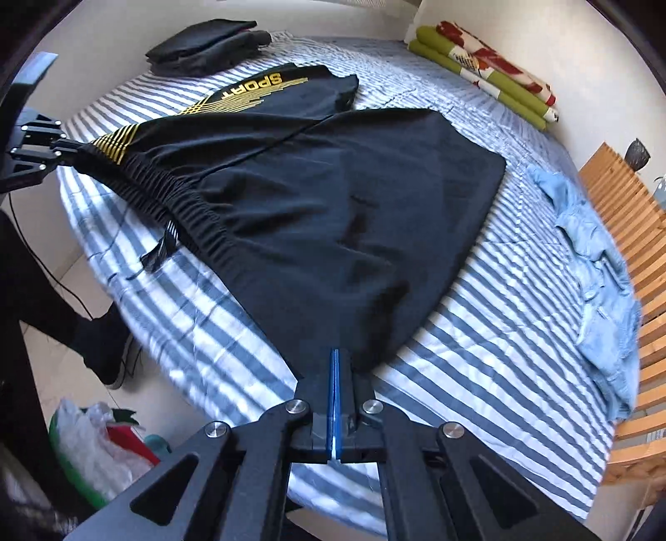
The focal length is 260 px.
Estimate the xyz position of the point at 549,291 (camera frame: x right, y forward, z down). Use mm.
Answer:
(296, 262, 5)

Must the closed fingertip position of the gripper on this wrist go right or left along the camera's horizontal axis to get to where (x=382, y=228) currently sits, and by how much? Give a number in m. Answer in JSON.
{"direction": "right", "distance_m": 0.043}

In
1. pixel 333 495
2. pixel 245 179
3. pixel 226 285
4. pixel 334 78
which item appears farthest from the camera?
pixel 334 78

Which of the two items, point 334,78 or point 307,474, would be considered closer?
point 307,474

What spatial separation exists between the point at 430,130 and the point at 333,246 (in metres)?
0.31

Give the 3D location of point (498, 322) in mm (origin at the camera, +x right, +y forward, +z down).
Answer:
(165, 220, 34)

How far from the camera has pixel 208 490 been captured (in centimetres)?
4.0

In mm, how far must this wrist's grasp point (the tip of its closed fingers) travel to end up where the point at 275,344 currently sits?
52

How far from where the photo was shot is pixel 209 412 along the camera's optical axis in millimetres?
142

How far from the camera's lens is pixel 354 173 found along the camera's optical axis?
0.825ft

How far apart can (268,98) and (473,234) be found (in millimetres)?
365

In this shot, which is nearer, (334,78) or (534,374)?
(534,374)

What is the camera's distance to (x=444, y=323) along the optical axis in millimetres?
207

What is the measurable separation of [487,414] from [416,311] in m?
0.12

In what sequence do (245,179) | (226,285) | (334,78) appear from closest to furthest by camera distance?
1. (226,285)
2. (245,179)
3. (334,78)

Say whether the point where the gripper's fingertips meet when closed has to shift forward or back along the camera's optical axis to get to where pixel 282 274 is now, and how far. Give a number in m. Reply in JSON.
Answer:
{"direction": "forward", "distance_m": 0.058}

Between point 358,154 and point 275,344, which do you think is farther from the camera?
point 358,154

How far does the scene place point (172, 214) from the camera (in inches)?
7.36

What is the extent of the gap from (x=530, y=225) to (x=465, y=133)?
0.24 meters

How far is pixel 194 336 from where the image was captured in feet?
0.52

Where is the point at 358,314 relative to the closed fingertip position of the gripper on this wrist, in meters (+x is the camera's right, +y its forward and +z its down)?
(0.016, 0.051, -0.018)

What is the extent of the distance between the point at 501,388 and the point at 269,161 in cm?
32.3

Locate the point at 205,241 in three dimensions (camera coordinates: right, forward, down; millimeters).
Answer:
(-100, 181, -36)

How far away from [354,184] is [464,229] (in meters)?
0.13

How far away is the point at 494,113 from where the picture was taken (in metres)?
0.61

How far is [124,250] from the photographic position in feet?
0.57

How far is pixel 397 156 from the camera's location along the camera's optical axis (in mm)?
283
